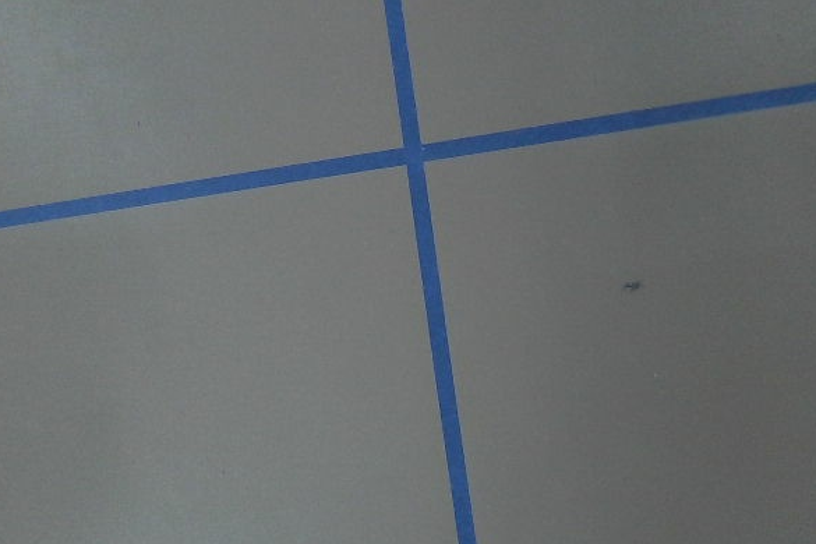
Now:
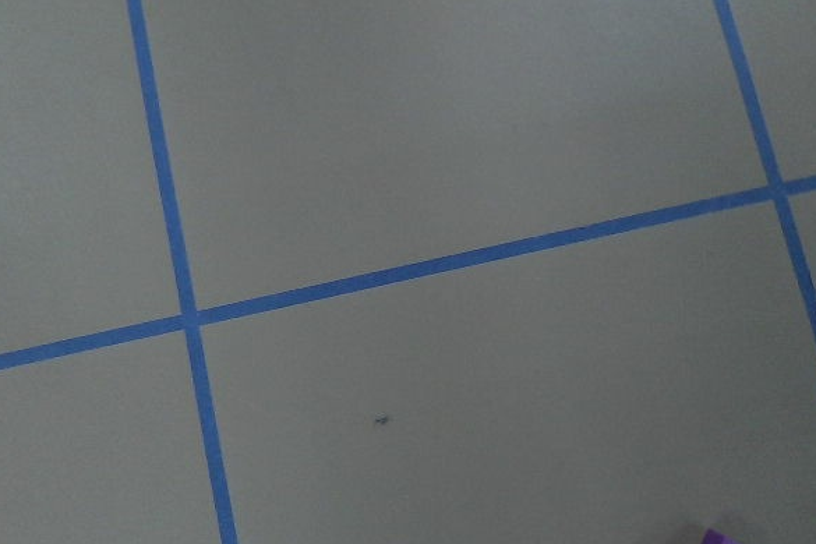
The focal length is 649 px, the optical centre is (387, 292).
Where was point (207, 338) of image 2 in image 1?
[431, 175]
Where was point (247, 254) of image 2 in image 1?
[483, 82]
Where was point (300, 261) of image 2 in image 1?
[545, 93]
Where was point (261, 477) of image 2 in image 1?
[486, 336]
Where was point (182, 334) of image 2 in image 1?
[403, 169]
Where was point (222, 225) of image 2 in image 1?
[455, 46]
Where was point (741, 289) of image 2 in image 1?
out of view
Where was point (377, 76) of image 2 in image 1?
out of view
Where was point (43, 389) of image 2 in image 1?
[250, 223]
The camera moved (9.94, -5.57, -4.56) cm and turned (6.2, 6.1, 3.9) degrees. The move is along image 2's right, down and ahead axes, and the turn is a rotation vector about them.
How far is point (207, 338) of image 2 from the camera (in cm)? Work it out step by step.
In image 1: (431, 175)
Lens distortion: small
Without the rotation = (431, 175) rotated by (-6.2, -6.1, -3.9) degrees = (356, 246)
Shift in x = 356 − 207 = 149 px
Pixels from centre = 356 − 387 = -31 px
Depth = (focal length × move right − pixels from centre × move ahead) / shift = (649 × 9.94 − (-31) × (-4.56)) / 149 = (6451.06 − 141.36) / 149 = 6309.7 / 149 = 42.3 cm
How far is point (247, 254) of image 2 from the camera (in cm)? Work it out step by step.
In image 1: (483, 82)
Lens distortion: small
Without the rotation = (483, 82) rotated by (-6.2, -6.1, -3.9) degrees = (400, 155)
Shift in x = 400 − 247 = 153 px
Pixels from centre = 400 − 387 = 13 px
Depth = (focal length × move right − pixels from centre × move ahead) / shift = (649 × 9.94 − 13 × (-4.56)) / 153 = (6451.06 − (-59.28)) / 153 = 6510.34 / 153 = 42.6 cm
